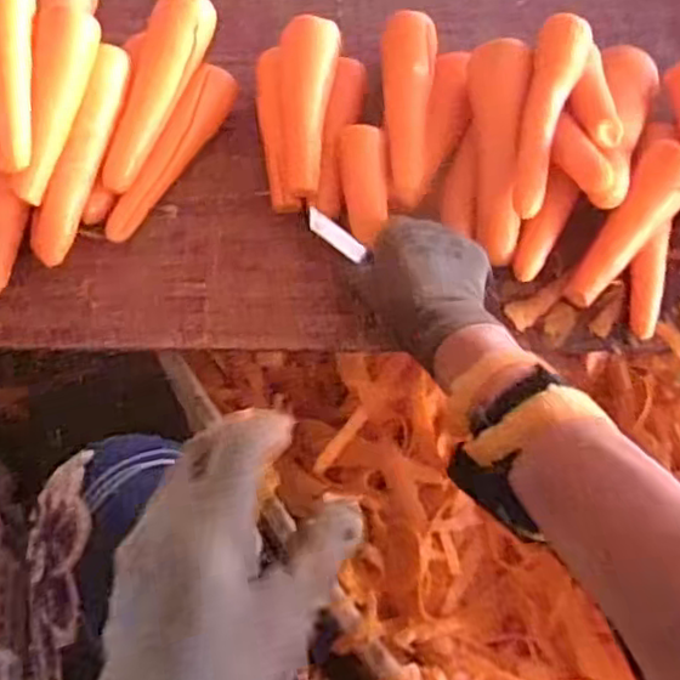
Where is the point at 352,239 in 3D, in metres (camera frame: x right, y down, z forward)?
(0.010, -0.081, 0.597)

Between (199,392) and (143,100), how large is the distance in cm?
25.2

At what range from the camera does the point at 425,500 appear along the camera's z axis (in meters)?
0.648

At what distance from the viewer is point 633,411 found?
67.3 cm

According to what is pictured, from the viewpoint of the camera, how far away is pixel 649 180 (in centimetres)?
60.5

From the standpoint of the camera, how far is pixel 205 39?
640mm

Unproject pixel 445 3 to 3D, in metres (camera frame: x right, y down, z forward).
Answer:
(0.120, -0.381, 0.804)

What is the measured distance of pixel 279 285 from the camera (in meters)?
0.622

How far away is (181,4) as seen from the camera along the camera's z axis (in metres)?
0.644

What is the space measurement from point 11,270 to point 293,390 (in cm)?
25.3

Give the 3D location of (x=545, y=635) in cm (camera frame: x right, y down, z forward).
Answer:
(14.8, 20.2, 62.7)

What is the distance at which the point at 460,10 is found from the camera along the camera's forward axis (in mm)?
800

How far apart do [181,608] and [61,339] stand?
338 millimetres

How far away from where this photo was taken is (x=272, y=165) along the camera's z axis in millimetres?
643

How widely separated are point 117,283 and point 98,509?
232 mm

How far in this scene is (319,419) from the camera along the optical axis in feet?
2.233

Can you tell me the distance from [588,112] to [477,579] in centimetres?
37.9
